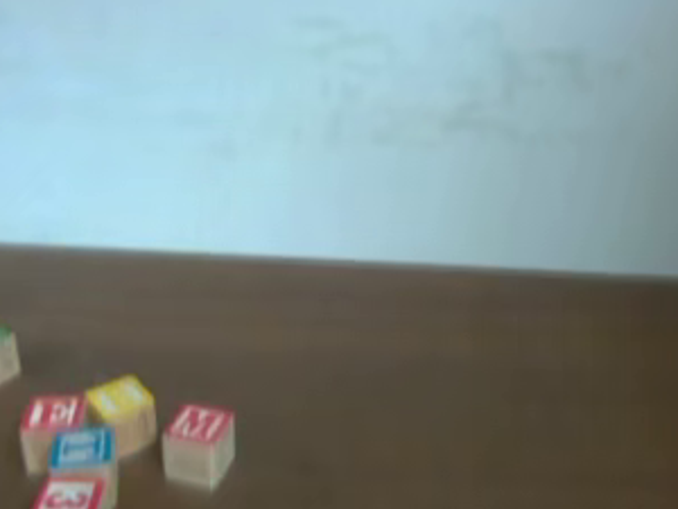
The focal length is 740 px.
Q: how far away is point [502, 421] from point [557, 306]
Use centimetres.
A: Around 17.4 cm, point to point.
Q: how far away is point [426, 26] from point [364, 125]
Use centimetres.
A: Around 9.4 cm, point to point.
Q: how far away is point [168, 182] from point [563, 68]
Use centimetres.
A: Around 34.6 cm, point to point.
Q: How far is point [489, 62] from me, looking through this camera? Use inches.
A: The camera is 23.4 in from point [489, 62].
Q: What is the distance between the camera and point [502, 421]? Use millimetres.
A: Point [502, 421] sits about 469 mm away.
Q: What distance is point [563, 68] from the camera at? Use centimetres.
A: Its depth is about 59.7 cm.
